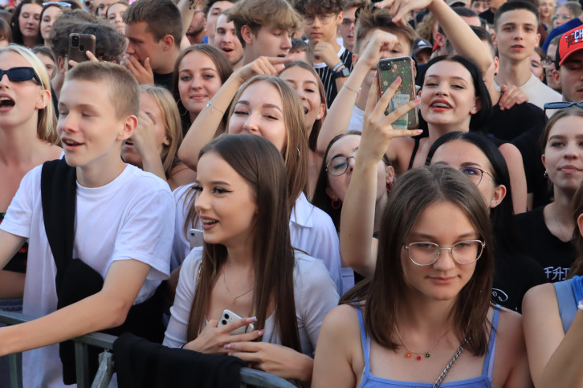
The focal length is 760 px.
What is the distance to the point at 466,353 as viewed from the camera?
97.3 inches

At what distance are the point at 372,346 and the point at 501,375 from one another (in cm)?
41

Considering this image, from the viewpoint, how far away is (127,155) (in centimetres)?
398

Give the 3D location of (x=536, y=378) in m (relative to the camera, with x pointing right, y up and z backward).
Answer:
(0.73, -0.55, -2.34)

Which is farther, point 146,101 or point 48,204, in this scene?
point 146,101

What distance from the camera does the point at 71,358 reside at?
2.83 metres

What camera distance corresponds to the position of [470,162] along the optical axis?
325 centimetres

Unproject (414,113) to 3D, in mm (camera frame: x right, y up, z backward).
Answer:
(493, 323, -3053)

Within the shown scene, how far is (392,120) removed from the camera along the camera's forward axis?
2.76m

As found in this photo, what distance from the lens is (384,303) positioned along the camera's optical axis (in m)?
2.49

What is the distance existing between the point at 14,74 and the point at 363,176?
5.50 feet

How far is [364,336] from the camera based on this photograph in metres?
2.48

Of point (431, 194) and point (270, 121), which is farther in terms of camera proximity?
point (270, 121)

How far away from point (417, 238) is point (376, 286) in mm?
214

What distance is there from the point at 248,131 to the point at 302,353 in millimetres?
1062

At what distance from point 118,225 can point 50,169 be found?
1.38 feet

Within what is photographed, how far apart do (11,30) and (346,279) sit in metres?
5.43

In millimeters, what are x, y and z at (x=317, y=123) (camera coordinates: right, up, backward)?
(152, 414, -4427)

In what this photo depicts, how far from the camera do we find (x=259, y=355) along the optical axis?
8.26 feet

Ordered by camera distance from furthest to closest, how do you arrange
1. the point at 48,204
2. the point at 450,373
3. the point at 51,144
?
the point at 51,144 → the point at 48,204 → the point at 450,373

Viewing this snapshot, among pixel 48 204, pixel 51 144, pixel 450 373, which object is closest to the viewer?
pixel 450 373

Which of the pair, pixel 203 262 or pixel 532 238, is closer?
pixel 203 262

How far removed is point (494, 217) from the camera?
327cm
